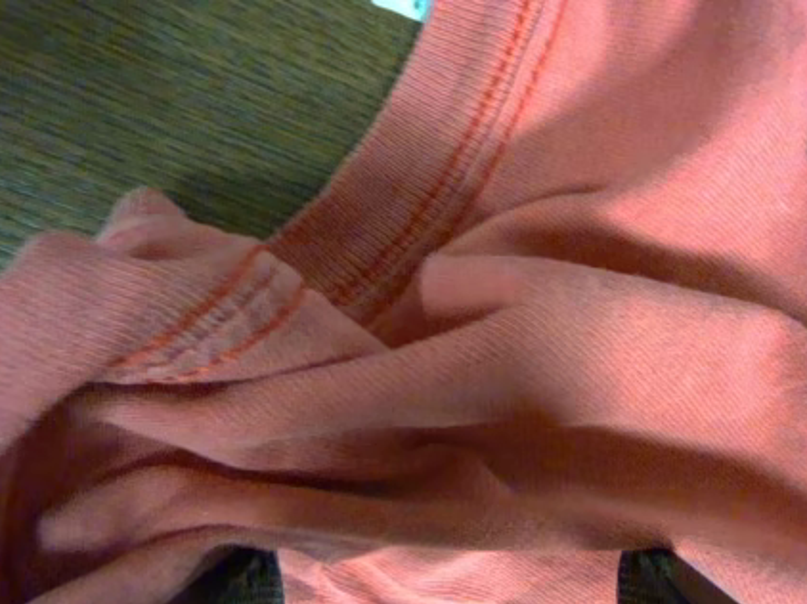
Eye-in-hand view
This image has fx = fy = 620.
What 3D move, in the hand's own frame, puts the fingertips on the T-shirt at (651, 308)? right by 3.5 cm / up by 3.0 cm / forward by 2.9 cm
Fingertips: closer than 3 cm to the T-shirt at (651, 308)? no
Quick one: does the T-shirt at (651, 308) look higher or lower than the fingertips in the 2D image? higher
